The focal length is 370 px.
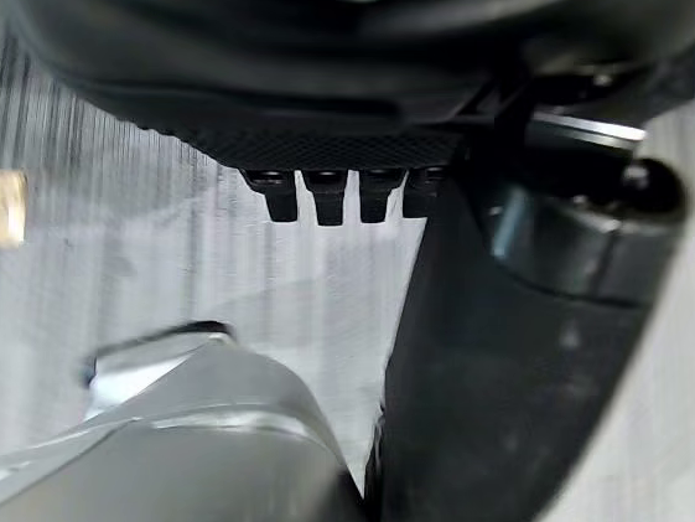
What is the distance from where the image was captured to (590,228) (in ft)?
0.138

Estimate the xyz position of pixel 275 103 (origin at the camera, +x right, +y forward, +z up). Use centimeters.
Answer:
(-1.0, 5.5, 2.3)

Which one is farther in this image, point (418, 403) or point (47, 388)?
point (47, 388)

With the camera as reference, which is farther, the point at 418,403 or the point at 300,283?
the point at 300,283

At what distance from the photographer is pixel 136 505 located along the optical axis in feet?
0.282

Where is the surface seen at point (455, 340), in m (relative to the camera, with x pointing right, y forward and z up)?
(0.016, 0.054, -0.012)

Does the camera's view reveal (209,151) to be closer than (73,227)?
Yes

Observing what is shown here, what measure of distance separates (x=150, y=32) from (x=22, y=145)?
31.09 inches

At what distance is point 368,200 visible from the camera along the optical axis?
5.53 inches

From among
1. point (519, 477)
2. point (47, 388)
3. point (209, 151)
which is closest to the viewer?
point (519, 477)

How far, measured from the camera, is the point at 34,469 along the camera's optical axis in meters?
0.093

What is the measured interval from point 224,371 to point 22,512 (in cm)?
14.2

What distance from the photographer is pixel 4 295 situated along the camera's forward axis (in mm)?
590

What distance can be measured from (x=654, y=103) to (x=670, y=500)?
0.885 meters

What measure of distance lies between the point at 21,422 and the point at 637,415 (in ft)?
3.268

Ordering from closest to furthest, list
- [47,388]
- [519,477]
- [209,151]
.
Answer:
[519,477] → [209,151] → [47,388]

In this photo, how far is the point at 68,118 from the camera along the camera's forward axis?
0.642 m

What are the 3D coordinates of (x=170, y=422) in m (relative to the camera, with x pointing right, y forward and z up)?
(-0.058, 0.123, -0.053)

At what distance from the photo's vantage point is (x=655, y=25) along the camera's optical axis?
4.1 centimetres

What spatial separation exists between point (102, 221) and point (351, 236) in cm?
40.4

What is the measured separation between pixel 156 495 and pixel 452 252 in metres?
0.091

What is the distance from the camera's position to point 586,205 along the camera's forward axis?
1.68 inches

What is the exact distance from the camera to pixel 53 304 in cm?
59.2
